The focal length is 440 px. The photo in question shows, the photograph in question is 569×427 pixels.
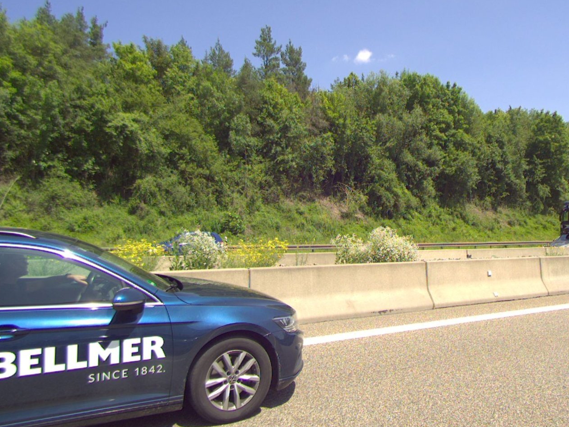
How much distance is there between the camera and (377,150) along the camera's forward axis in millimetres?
45258

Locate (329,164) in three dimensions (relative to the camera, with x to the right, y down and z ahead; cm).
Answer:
(437, -450, 4199)

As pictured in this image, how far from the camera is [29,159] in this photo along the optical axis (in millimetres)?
30350

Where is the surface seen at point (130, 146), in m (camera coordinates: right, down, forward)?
(-11.09, -4.65, 33.26)

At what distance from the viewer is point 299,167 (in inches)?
1632

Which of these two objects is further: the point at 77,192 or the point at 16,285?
the point at 77,192

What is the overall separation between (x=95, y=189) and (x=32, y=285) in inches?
1304

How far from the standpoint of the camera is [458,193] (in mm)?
50770

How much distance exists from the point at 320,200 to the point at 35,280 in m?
38.5

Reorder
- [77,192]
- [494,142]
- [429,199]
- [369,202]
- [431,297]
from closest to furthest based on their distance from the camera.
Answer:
[431,297], [77,192], [369,202], [429,199], [494,142]

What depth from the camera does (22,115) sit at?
29.9 m

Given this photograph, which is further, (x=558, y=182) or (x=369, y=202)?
(x=558, y=182)

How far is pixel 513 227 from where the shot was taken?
46948mm

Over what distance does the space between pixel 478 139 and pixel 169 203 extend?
35884 millimetres

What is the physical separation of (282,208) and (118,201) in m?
12.6

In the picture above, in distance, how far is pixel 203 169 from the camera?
35.3 meters

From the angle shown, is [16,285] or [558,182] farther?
[558,182]

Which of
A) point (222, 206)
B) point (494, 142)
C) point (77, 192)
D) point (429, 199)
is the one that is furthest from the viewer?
point (494, 142)

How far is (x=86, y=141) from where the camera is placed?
32896 mm

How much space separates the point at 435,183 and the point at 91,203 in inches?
1353

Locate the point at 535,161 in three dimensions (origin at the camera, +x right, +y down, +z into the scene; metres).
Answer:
(33.60, -6.72, 56.82)

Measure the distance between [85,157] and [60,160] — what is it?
1978 mm

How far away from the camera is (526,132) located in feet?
191
